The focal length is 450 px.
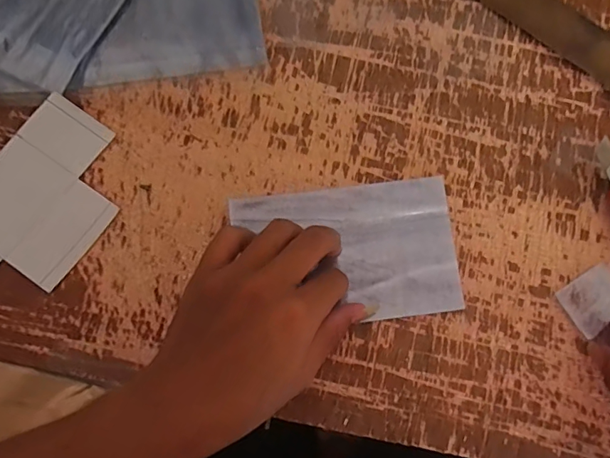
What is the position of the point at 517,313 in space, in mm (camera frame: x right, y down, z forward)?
(161, 64, 324)

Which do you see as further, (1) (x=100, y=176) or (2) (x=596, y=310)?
(1) (x=100, y=176)

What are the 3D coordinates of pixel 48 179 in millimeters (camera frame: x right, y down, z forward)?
(-195, -37, 378)

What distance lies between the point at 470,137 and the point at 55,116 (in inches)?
13.13

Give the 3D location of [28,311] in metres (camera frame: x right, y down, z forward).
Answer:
(-0.199, 0.061, 0.357)

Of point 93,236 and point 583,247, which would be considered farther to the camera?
point 93,236

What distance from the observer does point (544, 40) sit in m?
0.389

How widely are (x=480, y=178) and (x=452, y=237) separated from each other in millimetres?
57

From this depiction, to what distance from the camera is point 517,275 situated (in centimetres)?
33.1

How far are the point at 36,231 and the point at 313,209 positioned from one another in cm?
21.1

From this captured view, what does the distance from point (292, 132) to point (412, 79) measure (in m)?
0.115

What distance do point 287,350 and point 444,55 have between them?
296mm

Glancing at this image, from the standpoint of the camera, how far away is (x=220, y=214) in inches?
14.38

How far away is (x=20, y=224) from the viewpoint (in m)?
0.376

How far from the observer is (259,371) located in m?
0.241

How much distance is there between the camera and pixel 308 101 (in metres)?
0.388

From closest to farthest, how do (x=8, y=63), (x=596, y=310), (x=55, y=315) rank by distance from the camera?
1. (x=596, y=310)
2. (x=55, y=315)
3. (x=8, y=63)

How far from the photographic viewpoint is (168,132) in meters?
0.388

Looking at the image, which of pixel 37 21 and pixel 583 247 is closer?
pixel 583 247

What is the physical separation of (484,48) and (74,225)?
0.370 meters

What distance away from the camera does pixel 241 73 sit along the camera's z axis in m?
0.397

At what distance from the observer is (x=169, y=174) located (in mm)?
379

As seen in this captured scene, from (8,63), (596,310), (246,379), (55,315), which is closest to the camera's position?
(246,379)
